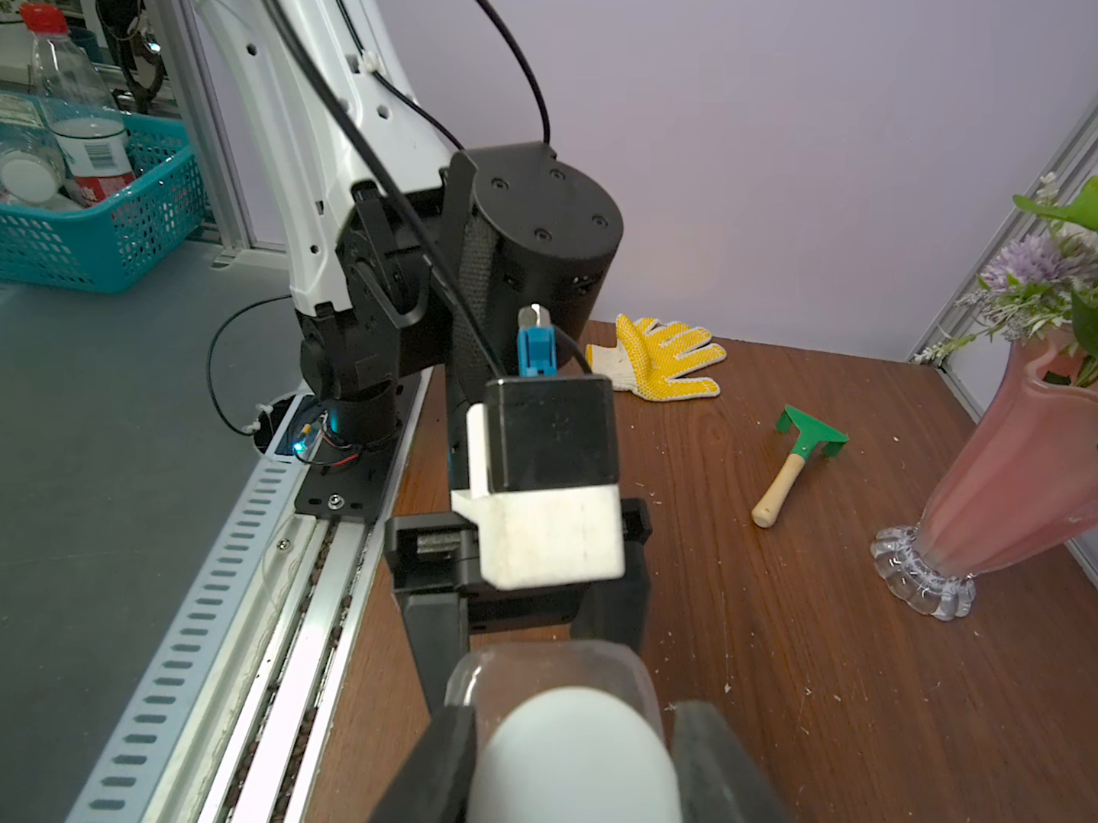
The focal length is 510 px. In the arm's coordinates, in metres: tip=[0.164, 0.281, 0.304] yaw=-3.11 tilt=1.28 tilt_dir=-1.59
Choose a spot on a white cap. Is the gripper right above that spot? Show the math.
White cap: pixel (578, 803)
Spot straight below the gripper: (556, 734)
Error right in the picture ~ 0.001 m
Error up in the picture ~ -0.014 m
Picture right, in the arm's axes = (cos(yaw), sin(yaw)) = (cos(-3.11), sin(-3.11)) = (-1.000, -0.032)
Picture up, in the arm's axes = (-sin(yaw), cos(yaw)) = (0.032, -1.000)
Move = error right * picture right + error up * picture up = 0.001 * (-1.000, -0.032) + (-0.014) * (0.032, -1.000) = (-0.001, 0.014) m
Goal = tip + move = (0.164, 0.281) + (-0.001, 0.014) = (0.163, 0.295) m
Length of the move = sqrt((-0.001)**2 + 0.014**2) = 0.014 m
Lined up (within 0.02 m)? 0.014 < 0.02, so yes
